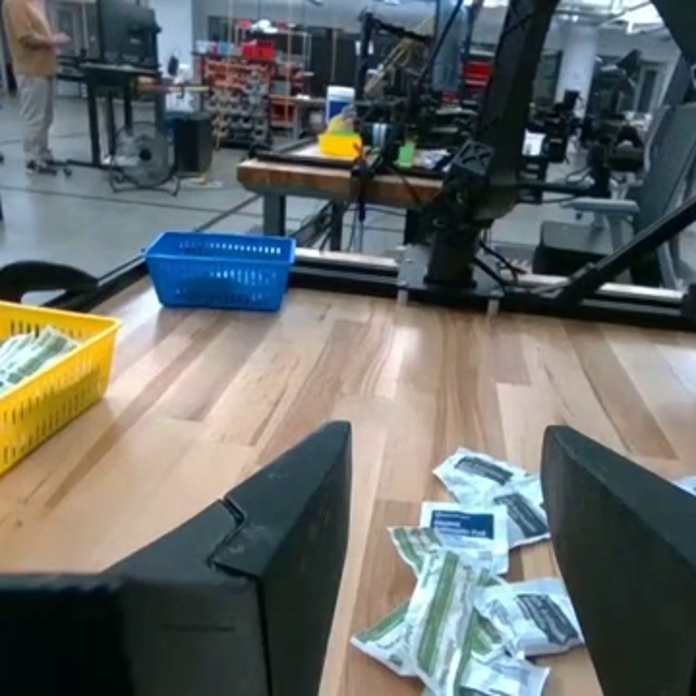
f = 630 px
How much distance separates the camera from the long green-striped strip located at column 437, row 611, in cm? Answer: 30.5 centimetres
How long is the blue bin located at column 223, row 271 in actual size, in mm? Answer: 143 millimetres
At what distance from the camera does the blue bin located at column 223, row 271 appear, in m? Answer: 0.659 metres
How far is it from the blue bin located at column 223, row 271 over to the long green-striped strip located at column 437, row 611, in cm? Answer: 46.0 centimetres
